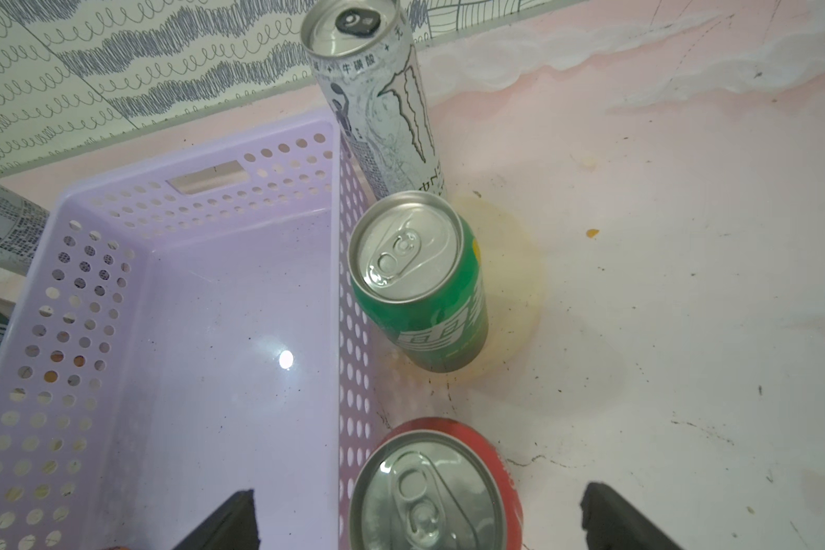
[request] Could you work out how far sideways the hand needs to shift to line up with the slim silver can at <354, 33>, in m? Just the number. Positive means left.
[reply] +0.033
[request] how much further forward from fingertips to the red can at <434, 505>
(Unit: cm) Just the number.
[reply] 1.6
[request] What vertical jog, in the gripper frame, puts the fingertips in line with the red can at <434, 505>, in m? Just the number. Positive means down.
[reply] +0.022
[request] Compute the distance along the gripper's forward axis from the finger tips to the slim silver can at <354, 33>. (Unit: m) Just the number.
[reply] 0.151
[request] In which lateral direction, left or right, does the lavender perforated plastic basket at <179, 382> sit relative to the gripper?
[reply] left
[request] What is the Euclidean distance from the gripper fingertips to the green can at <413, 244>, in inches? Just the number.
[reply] 3.9
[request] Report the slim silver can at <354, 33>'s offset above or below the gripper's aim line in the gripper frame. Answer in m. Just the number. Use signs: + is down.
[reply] -0.123
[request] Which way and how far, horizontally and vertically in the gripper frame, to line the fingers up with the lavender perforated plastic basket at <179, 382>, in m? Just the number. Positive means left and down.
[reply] (+0.203, +0.098)
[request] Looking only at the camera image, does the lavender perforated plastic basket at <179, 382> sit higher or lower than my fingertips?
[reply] higher
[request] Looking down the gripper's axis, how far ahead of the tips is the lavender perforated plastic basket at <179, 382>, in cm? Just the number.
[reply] 17.5
